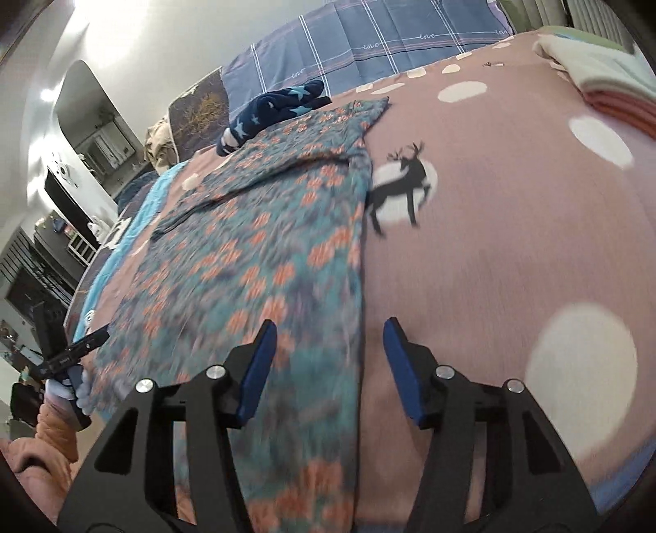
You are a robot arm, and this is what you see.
Q: Need depth of the surface at <176, 299> from the camera. Report lengths in centimetres. Answer in a sentence.
A: From where the picture was taken, the surface at <176, 299> is about 21.0 cm away.
Q: What depth does the camera see the surface at <359, 403> at? Report lengths in centimetres. Answer in a sentence.
A: As far as I can tell, the surface at <359, 403> is 10.0 cm from the camera.
Q: Please report how much more distance separates the camera from the surface at <220, 131> than from the surface at <313, 414>. Report lengths in centimetres. Answer in a sentence.
A: Along the optical axis, the surface at <220, 131> lies beyond the surface at <313, 414> by 104.8 cm.
